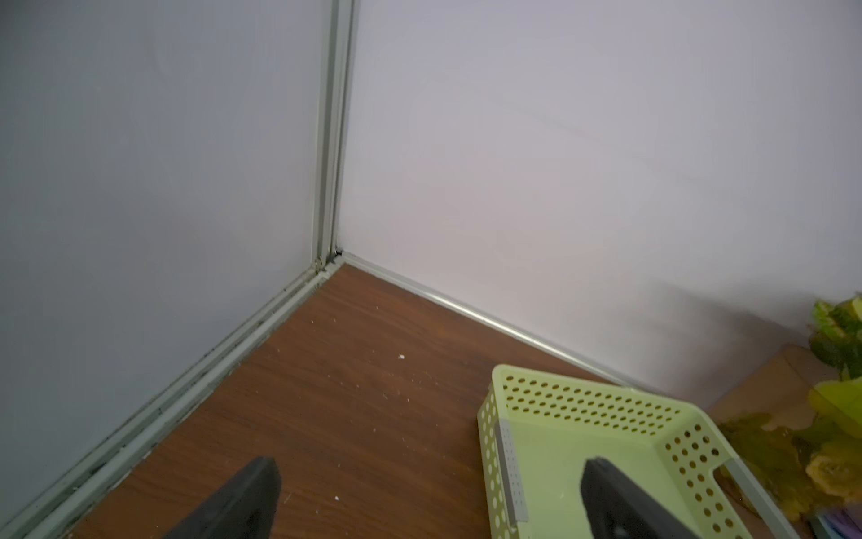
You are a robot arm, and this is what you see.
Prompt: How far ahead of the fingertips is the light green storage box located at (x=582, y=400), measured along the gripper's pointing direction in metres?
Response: The gripper's remaining advance to be level with the light green storage box located at (x=582, y=400) is 0.226 m.

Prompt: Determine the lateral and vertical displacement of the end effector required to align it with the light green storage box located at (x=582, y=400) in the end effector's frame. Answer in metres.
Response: To line the gripper up with the light green storage box located at (x=582, y=400) in its own frame, it should move 0.196 m to the right and 0.212 m down.

